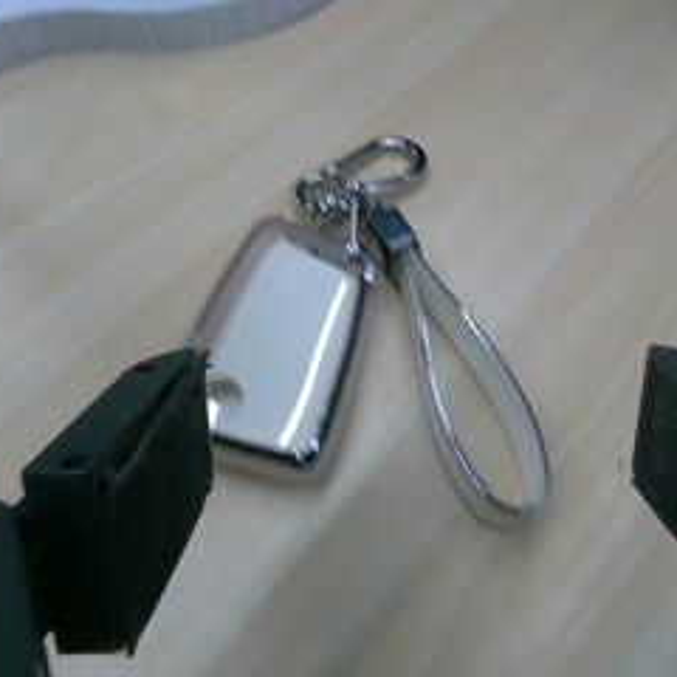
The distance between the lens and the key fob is 15.3cm.
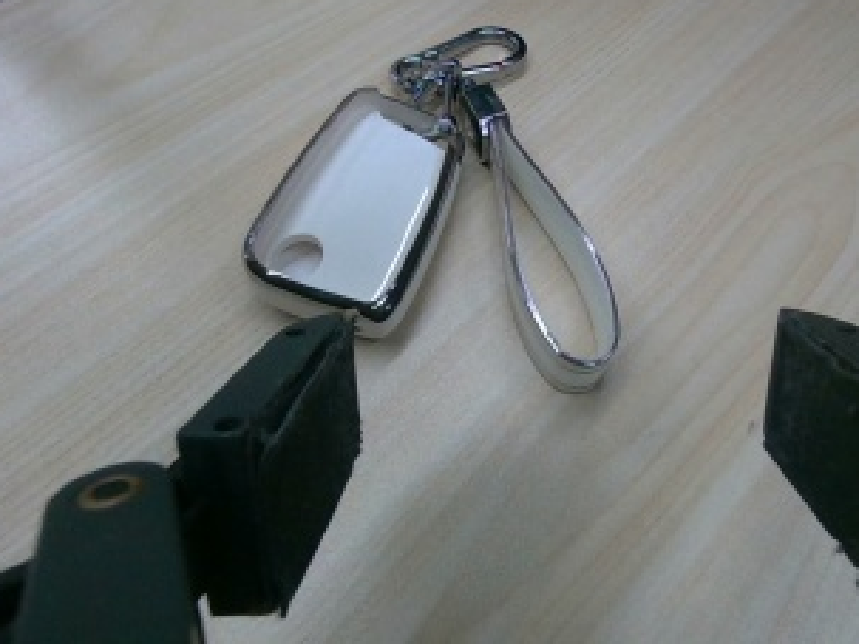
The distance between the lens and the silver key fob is 14.9cm.
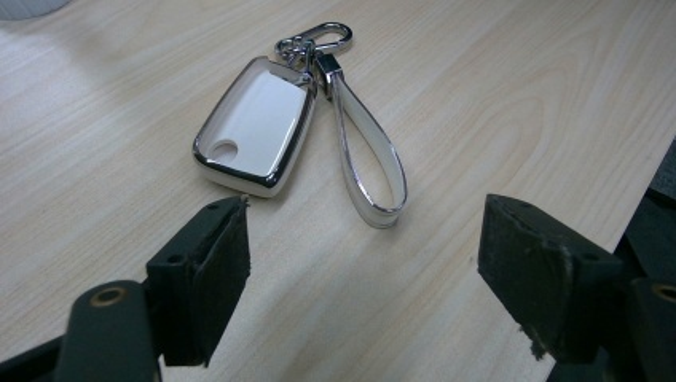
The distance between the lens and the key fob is 14.7cm.
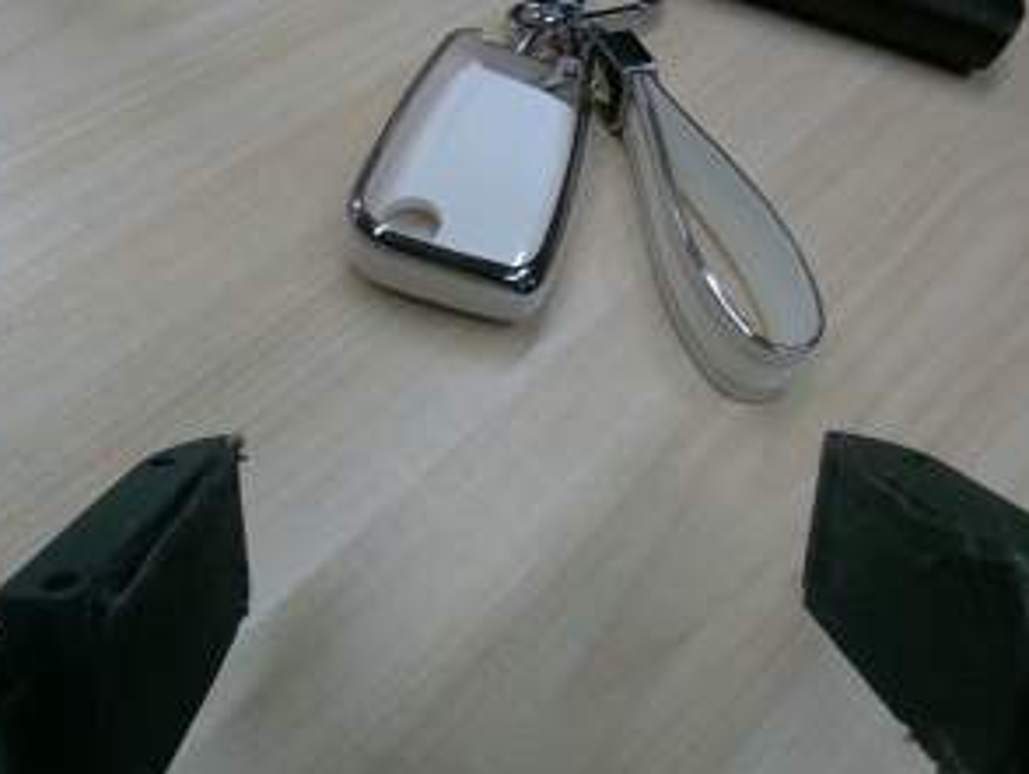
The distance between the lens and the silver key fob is 14.6cm.
